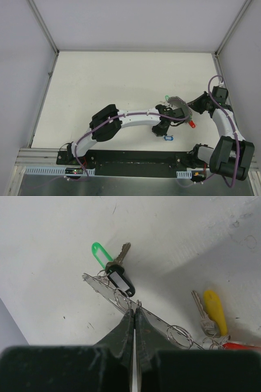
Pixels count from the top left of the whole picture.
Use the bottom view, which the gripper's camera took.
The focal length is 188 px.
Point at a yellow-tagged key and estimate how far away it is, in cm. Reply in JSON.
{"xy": [216, 311], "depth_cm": 18.2}
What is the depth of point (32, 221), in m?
0.35
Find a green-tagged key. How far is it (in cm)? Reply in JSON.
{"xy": [100, 253], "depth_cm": 26.0}
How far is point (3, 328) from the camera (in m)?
0.83
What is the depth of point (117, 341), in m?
0.08
